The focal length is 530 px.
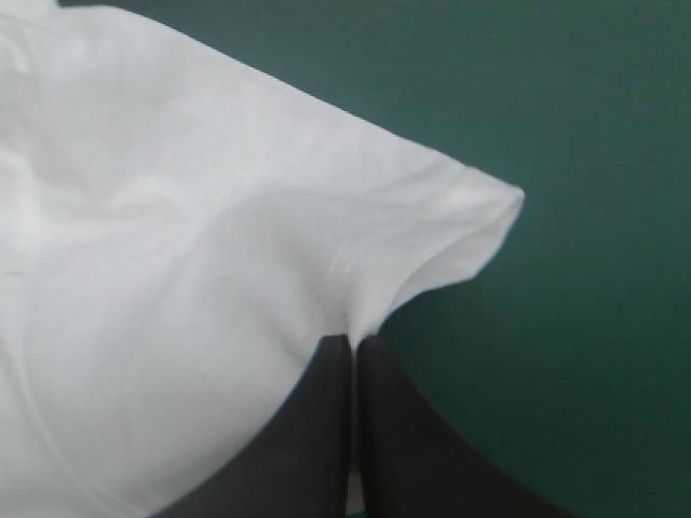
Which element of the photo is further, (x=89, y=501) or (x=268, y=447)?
(x=89, y=501)

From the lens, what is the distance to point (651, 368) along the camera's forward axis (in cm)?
21.4

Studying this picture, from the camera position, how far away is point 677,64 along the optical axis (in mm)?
207

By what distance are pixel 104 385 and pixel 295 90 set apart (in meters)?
0.127

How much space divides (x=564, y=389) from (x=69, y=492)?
0.187 metres

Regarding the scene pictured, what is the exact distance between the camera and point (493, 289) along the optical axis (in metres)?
0.212

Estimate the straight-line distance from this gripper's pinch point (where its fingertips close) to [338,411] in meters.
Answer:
0.034

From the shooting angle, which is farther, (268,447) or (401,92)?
(401,92)

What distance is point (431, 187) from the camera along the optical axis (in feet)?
0.644

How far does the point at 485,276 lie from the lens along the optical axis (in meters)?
0.211

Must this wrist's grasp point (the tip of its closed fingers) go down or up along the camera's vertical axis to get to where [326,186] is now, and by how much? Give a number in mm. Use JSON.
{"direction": "up", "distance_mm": 49}

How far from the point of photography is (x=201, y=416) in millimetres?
183

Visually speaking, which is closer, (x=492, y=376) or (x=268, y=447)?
(x=268, y=447)

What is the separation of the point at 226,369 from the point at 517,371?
114mm

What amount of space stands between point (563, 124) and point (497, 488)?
174 mm

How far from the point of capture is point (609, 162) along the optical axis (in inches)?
8.25

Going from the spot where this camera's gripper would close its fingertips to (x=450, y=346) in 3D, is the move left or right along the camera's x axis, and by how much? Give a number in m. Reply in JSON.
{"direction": "right", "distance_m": 0.041}

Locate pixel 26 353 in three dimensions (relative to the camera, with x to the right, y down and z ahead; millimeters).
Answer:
(-113, 43, 192)

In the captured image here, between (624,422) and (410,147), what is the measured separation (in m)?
0.140

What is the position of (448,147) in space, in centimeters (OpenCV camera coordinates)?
(4.1, -3.4, 20.8)

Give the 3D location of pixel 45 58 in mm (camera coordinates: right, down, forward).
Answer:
(-111, -65, 201)

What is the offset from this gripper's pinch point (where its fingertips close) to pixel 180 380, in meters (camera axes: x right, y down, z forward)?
(-0.058, 0.018, 0.062)

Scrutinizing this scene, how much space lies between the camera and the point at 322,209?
18.9 centimetres

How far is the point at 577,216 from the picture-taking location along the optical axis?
21.1cm

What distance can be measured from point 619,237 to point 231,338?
0.154 meters
